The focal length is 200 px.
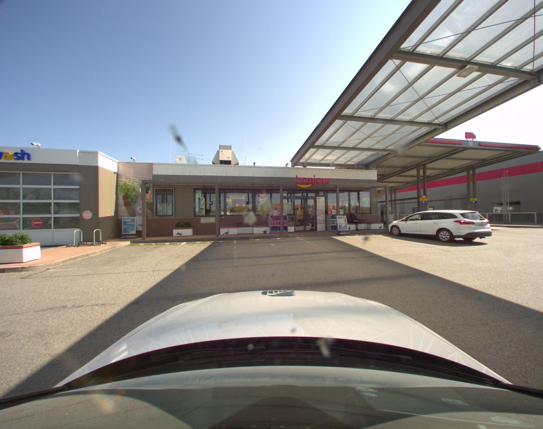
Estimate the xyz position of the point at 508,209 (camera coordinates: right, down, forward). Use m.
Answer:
(25.91, -0.36, 22.61)

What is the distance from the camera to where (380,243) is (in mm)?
9169

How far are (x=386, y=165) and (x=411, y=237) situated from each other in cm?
1124

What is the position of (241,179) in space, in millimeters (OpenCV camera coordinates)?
(-2222, -2157, 13139)

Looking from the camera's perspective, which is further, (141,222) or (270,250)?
(141,222)

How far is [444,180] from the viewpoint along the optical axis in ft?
95.9

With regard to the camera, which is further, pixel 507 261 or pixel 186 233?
pixel 186 233

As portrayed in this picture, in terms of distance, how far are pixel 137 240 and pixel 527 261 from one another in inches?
583

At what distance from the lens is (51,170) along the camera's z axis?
9552 mm

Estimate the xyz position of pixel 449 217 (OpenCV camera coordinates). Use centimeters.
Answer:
(800, 20, 931)

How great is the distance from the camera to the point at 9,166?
9248 mm

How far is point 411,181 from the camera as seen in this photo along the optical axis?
2723 centimetres

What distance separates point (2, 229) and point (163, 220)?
7.43 m

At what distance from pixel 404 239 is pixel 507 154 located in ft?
54.1

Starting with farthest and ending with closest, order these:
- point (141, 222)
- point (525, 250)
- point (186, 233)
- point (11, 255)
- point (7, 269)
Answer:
point (186, 233), point (141, 222), point (525, 250), point (11, 255), point (7, 269)

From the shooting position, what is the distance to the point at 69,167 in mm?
9695

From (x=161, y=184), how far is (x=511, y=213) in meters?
34.1

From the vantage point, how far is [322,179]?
12536 mm

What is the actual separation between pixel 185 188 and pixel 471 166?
26.7m

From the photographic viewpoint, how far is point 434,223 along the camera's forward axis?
9.85 meters

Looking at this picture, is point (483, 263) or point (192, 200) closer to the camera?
point (483, 263)

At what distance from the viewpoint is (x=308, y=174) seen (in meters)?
14.1

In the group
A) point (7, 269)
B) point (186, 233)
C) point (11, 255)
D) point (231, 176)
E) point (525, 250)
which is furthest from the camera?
point (231, 176)
